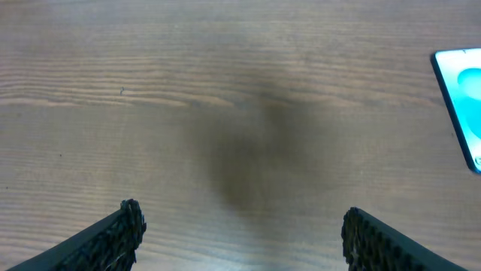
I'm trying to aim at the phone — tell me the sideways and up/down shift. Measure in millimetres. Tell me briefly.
I'd say 265mm right and 21mm up.
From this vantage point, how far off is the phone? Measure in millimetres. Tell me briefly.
I'd estimate 299mm.
